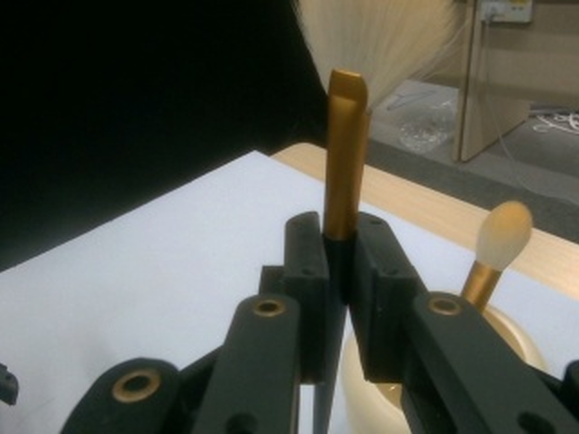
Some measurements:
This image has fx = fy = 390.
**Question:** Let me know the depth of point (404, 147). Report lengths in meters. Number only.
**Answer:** 2.024

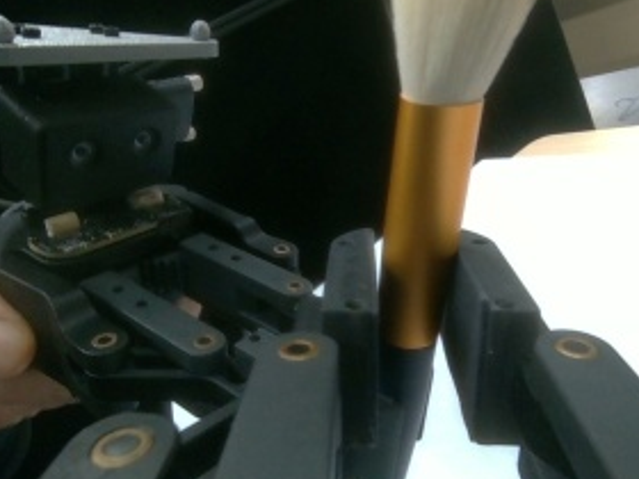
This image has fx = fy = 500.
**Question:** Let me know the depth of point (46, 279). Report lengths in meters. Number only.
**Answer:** 0.130

